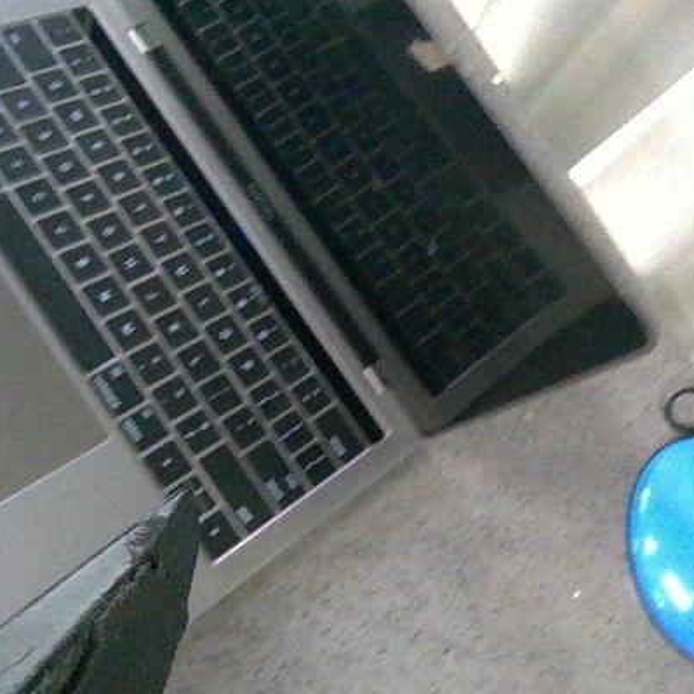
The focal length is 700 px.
In the camera's view, shifting the gripper which way, left or right, would widen the sideways gap to the laptop?
right
Panning which way, left or right, would be a mistake if you want the laptop centred in the shot?
right
The keyboard located at (138, 266) sits toward which compass direction, west or east, if this photo was taken with the camera level and looking north?
west
